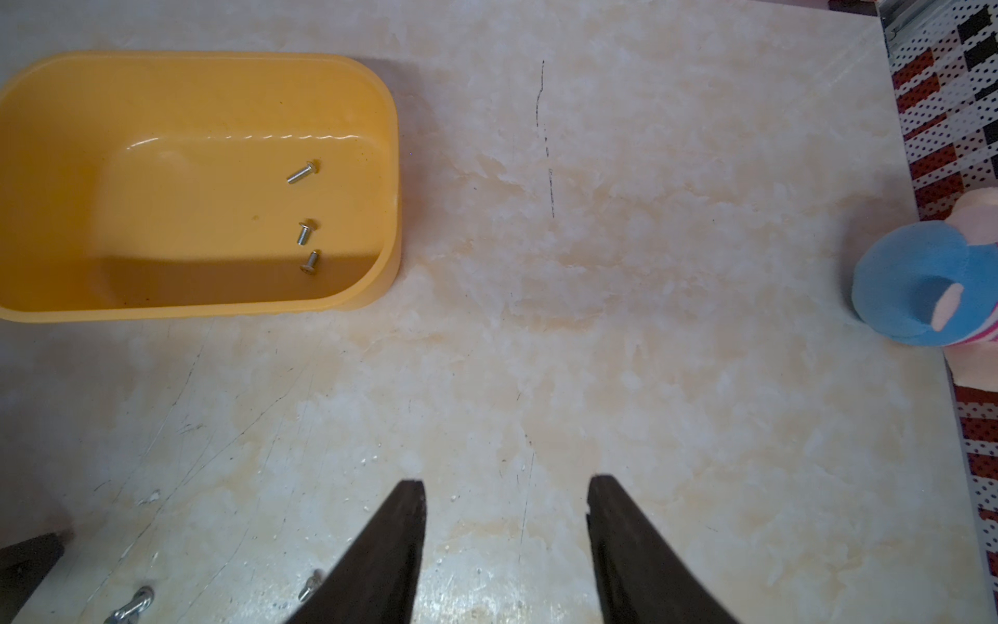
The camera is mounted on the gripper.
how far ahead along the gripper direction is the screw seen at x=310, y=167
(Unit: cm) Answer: 24cm forward.
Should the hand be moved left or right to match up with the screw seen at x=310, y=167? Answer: The screw seen at x=310, y=167? left.
